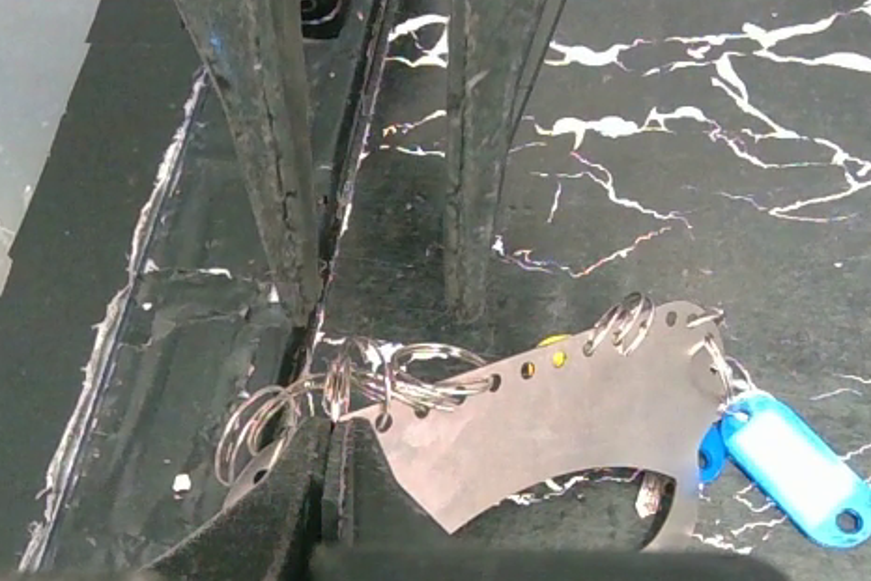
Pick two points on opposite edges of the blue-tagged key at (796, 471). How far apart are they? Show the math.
Real span ~ 2.2 cm
Opposite edges: (771, 497), (826, 443)
Span in pixels = sqrt((826 - 771)**2 + (497 - 443)**2) = 77 px
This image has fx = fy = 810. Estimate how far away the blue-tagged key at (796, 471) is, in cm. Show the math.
Depth = focal length * real span / span in pixels = 810 * 2.2 / 77 = 23.1 cm
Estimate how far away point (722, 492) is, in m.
0.23
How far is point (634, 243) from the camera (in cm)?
27.0
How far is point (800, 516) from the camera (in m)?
0.23
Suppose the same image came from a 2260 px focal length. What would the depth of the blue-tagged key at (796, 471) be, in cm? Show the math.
Depth = focal length * real span / span in pixels = 2260 * 2.2 / 77 = 64.6 cm
